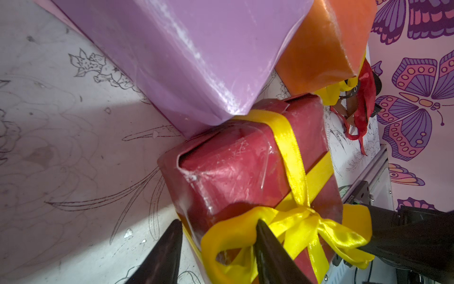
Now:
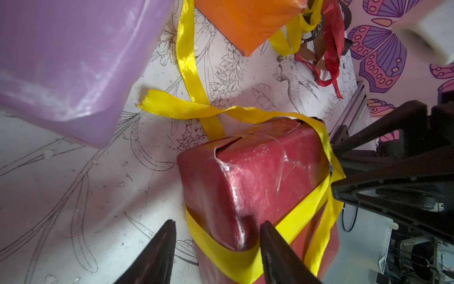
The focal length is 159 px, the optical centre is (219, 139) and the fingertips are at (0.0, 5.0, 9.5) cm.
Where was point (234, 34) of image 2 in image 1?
[290, 80]
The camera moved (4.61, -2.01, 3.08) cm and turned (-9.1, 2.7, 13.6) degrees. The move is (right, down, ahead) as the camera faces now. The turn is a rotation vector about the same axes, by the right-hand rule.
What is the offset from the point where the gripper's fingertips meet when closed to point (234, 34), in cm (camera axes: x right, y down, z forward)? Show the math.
Match in image 1: (290, 80)
Lens distortion: small
Corrected for the turn = (290, 80) rotated by (9.1, -2.7, -13.6) degrees = (267, 35)
Disparity in x = 267 - 234 = 33 px
Pixels from centre = 267 - 219 = 48 px
Depth = (focal length × move right - pixels from centre × move ahead) / disparity = (159 × 4.61 - 48 × 3.08) / 33 = (732.99 - 147.84) / 33 = 585.15 / 33 = 17.7 cm
Right of the camera ≈ 1.7 cm
Down from the camera ≈ -11.0 cm
Offset = (right, down, depth) - fingertips = (1.7, -11.0, 17.7) - (0.0, 5.0, 9.5) = (1.7, -16.0, 8.2) cm
If I closed now, would that point be between the fingertips? no
